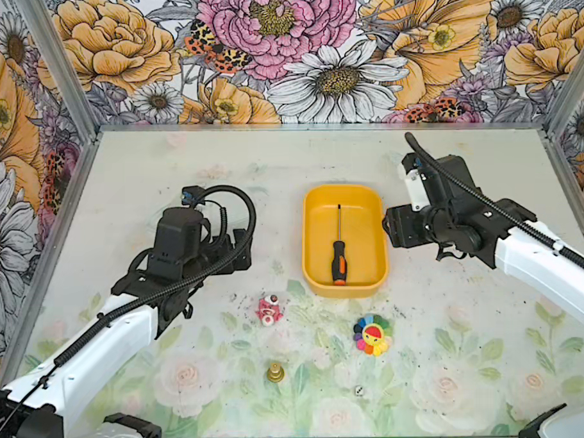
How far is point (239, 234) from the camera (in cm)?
79.5
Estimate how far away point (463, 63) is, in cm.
114.2
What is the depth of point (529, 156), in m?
1.218
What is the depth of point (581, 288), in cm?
49.8
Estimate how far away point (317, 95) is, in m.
1.208
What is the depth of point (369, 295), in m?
0.936
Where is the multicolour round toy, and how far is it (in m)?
(372, 333), 0.880 m
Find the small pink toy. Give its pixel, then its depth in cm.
(269, 312), 88.0 cm
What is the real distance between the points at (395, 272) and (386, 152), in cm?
32.1
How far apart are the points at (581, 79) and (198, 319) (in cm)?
101.0
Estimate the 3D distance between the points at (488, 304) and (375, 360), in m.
0.250
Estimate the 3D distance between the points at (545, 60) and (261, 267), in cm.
80.3
